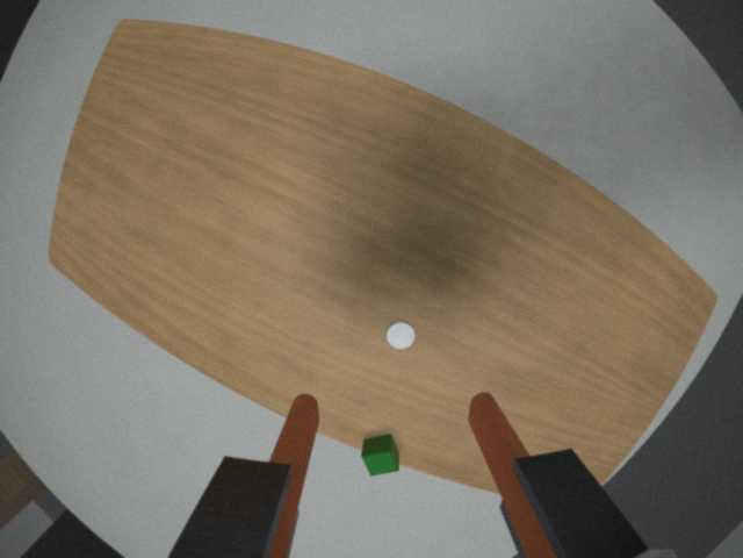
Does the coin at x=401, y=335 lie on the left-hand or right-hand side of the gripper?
right
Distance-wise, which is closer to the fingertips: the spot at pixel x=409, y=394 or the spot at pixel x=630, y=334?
the spot at pixel x=409, y=394
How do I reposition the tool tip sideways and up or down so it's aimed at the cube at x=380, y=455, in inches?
left by 0.1 inches, down by 4.1 inches
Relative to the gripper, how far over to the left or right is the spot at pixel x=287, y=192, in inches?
left by 2.8 inches
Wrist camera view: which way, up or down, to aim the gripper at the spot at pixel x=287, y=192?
up
